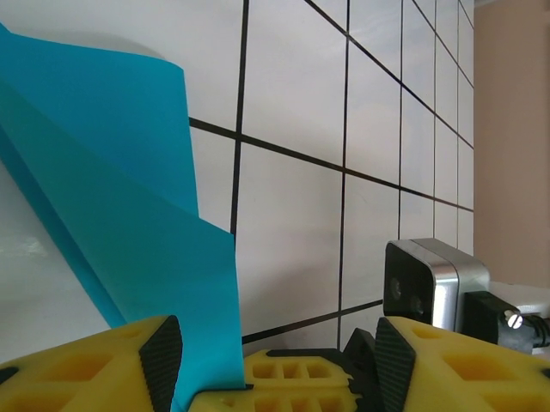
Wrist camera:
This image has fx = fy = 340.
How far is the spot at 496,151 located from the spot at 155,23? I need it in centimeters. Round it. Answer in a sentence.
Between the spot at 496,151 and the spot at 155,23, the distance is 60 cm.
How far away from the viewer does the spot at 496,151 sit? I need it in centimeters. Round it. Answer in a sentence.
The distance between the lens and the spot at 496,151 is 57 cm.
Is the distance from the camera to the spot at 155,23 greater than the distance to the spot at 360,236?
no
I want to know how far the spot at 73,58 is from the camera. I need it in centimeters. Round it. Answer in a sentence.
The range from the camera to the spot at 73,58 is 11 cm.
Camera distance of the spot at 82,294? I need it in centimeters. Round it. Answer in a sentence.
The distance from the camera to the spot at 82,294 is 11 cm.
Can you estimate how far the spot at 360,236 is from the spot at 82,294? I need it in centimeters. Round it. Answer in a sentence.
The distance separating the spot at 82,294 and the spot at 360,236 is roughly 19 cm.
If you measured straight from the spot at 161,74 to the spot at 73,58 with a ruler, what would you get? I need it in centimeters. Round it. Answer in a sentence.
Going straight from the spot at 161,74 to the spot at 73,58 covers 3 cm.
